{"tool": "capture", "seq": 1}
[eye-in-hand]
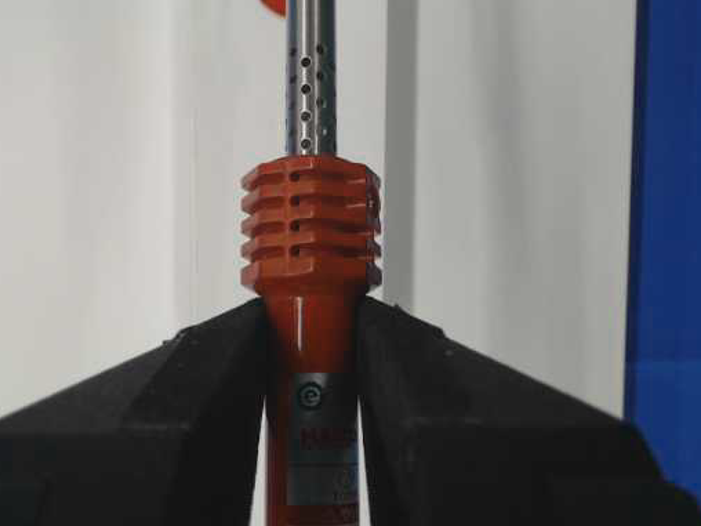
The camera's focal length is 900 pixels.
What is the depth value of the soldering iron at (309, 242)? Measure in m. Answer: 0.152
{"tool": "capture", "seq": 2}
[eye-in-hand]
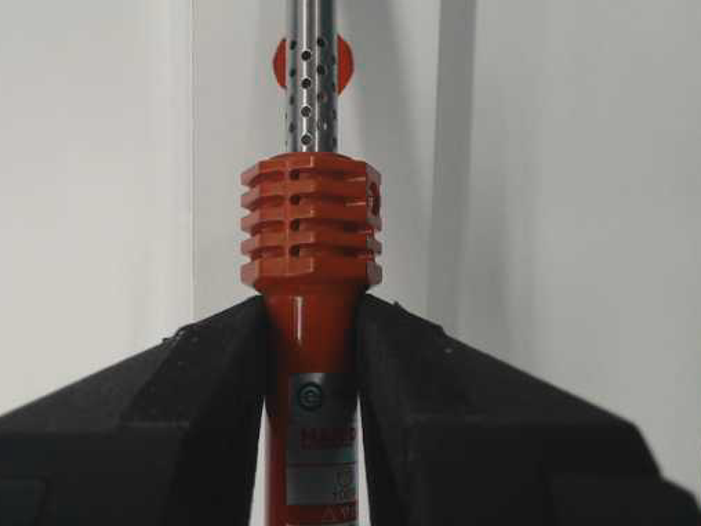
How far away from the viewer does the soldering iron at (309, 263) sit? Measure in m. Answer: 0.149
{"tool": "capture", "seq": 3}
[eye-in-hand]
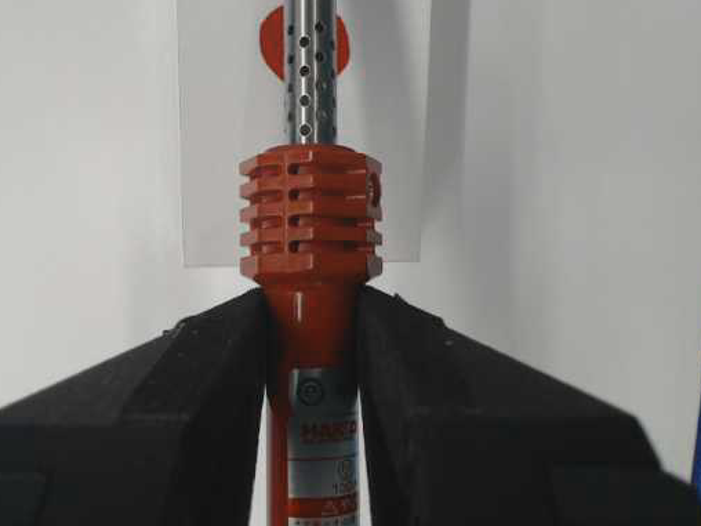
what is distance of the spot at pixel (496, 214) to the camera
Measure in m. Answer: 0.237
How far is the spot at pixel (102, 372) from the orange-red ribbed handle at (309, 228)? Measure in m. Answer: 0.057
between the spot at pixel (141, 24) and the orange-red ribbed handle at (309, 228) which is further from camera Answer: spot at pixel (141, 24)
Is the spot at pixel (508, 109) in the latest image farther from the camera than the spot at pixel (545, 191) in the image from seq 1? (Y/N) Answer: N
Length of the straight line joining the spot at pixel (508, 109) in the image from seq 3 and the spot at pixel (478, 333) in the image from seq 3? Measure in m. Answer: 0.060
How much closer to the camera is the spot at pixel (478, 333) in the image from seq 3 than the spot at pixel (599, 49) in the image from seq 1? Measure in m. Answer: 0.048
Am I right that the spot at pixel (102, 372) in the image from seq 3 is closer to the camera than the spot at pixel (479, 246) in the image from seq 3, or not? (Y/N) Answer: Y
